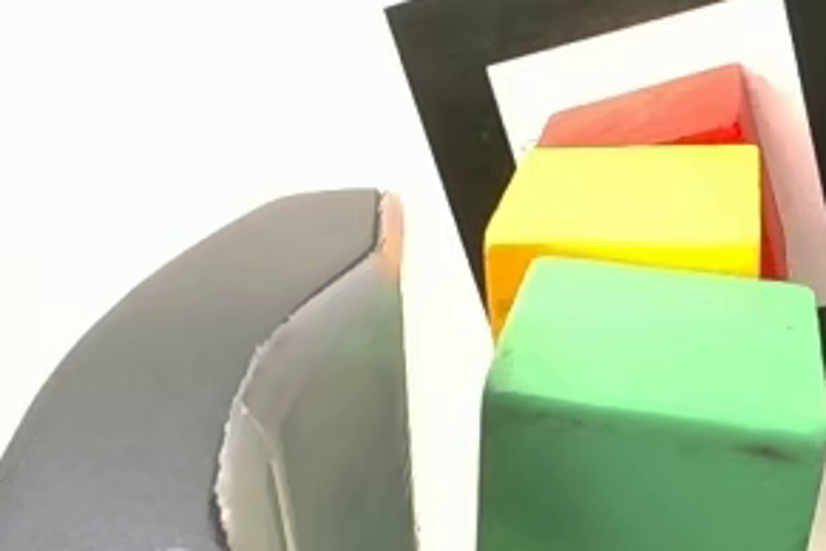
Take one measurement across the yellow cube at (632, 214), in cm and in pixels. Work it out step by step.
Real size ≈ 4.4 cm
Opposite edges: (483, 247), (761, 187)
Apparent size = √((761 - 483)² + (247 - 187)²) = 284 px
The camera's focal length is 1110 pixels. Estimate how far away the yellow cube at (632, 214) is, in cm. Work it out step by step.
Depth = focal length · real size / apparent size = 1110 · 4.4 / 284 = 17.2 cm
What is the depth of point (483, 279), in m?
0.26
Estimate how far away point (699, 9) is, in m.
0.22
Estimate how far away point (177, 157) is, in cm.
27.0
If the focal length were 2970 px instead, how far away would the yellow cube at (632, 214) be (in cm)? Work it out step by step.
Depth = focal length · real size / apparent size = 2970 · 4.4 / 284 = 46.0 cm
